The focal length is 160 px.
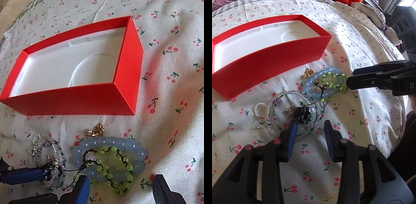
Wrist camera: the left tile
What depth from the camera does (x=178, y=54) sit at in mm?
169

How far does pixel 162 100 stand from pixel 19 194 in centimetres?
22.2

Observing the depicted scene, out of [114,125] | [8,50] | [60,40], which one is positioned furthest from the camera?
[8,50]

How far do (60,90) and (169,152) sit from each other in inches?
4.21

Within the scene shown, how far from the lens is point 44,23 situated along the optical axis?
1.205 ft

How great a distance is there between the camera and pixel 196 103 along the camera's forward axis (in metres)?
0.122

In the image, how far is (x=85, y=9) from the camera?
31.2 cm

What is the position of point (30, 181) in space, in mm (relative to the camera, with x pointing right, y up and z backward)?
(-90, -89, -168)

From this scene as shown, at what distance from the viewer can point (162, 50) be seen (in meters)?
0.183

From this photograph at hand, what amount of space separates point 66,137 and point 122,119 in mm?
72

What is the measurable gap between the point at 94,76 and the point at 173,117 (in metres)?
0.085

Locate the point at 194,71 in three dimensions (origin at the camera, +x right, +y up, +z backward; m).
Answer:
(0.095, 0.037, -0.153)

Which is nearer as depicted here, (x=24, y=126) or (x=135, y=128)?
(x=135, y=128)

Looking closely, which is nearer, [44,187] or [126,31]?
[126,31]

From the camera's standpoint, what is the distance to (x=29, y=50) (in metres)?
0.235

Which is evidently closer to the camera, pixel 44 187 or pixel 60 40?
pixel 44 187

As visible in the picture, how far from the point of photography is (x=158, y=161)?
117 mm

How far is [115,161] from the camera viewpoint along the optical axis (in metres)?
0.149

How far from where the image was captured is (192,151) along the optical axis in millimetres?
118

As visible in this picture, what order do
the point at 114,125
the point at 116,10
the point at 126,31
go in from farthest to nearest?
the point at 116,10 > the point at 114,125 > the point at 126,31

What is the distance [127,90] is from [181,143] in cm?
6.3

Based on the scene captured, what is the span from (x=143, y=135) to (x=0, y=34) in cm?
62.7

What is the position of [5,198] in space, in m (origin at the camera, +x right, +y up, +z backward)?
(-0.156, -0.136, -0.189)
